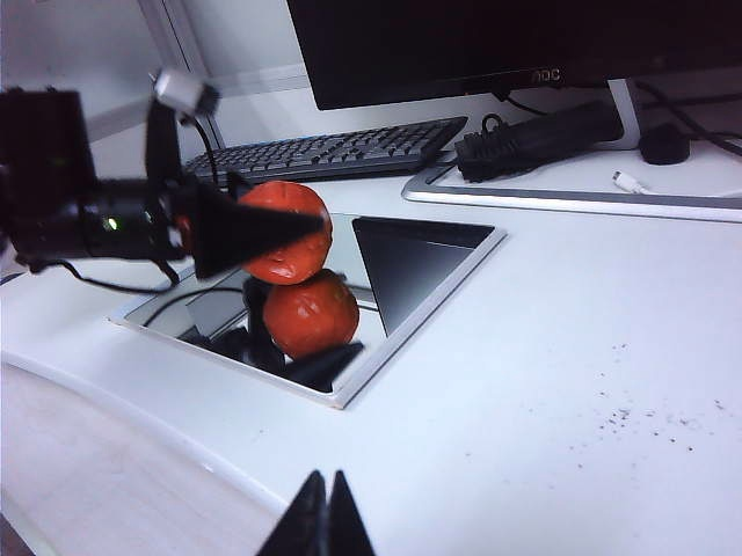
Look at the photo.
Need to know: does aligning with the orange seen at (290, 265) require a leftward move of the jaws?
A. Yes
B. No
A
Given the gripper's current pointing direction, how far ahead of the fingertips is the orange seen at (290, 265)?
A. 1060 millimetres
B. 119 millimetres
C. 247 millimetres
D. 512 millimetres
C
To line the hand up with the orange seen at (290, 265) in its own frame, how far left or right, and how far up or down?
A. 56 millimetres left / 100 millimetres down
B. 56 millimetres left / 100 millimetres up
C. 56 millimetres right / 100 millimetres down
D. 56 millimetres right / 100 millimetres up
A
